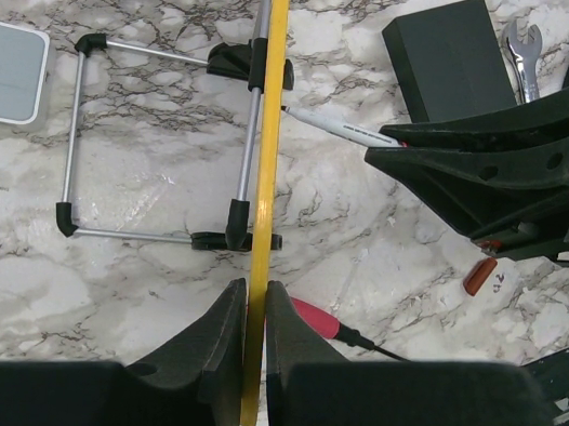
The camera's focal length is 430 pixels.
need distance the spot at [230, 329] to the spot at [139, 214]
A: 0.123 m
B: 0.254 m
B: 0.254 m
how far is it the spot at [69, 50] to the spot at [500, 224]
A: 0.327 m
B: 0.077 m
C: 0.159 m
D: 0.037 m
A: 0.327 m
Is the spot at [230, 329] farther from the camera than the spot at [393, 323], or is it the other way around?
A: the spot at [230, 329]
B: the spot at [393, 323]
B: the spot at [393, 323]
